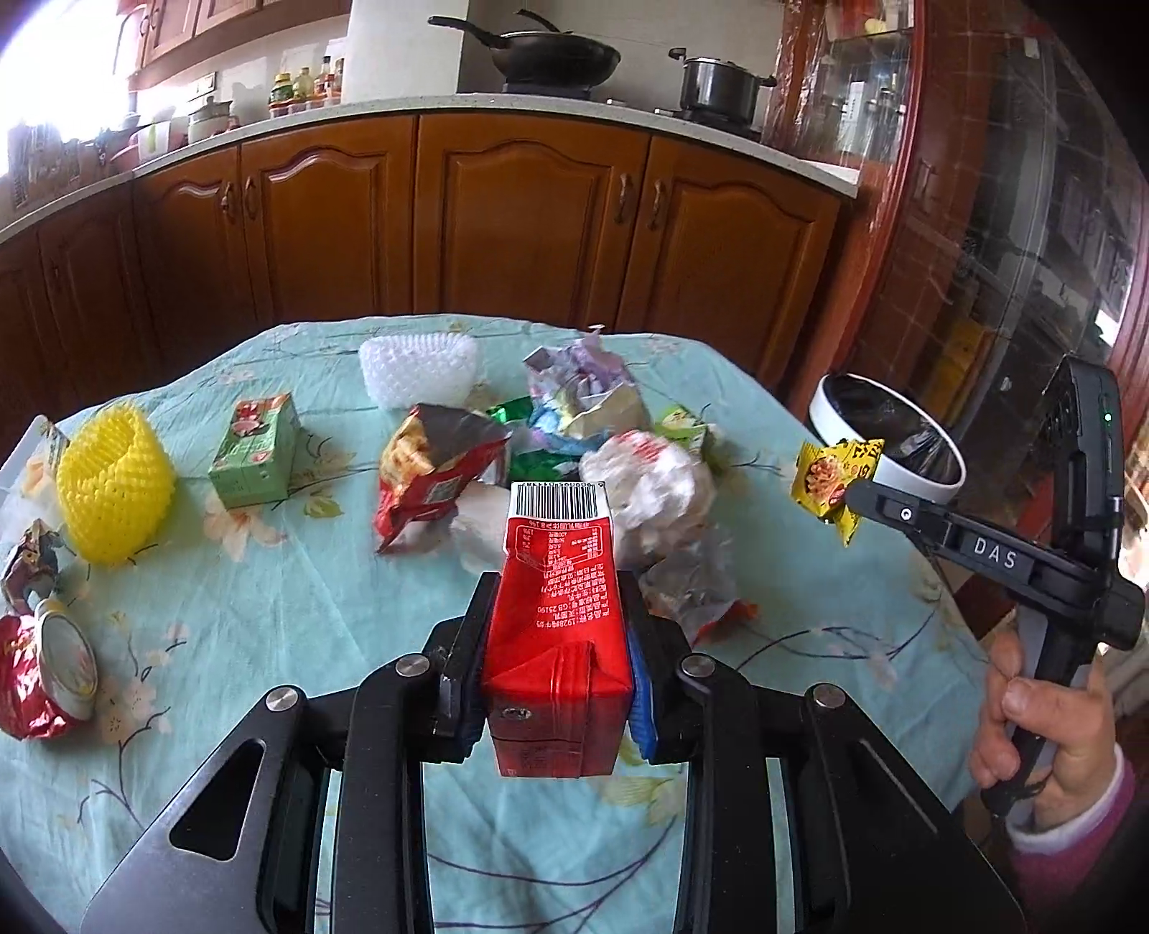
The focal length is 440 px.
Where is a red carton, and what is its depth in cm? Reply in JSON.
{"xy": [556, 666], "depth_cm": 8.3}
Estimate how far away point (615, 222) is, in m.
0.786
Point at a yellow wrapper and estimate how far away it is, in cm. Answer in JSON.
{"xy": [824, 475], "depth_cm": 21.5}
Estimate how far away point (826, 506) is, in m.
0.207
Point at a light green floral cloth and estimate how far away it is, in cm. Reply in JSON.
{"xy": [237, 604], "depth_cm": 18.5}
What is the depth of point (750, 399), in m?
0.405
